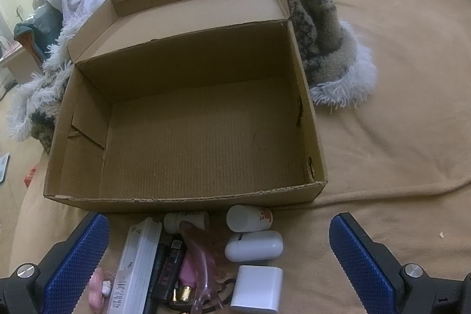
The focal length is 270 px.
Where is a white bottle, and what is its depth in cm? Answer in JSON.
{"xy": [247, 218], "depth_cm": 24.3}
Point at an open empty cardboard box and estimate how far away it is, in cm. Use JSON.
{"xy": [187, 142], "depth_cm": 34.4}
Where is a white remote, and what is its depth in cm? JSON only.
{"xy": [131, 275], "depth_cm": 22.4}
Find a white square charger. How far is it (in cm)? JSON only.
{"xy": [257, 288], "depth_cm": 20.6}
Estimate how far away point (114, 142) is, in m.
0.371
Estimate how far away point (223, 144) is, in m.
0.331
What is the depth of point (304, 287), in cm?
21.2
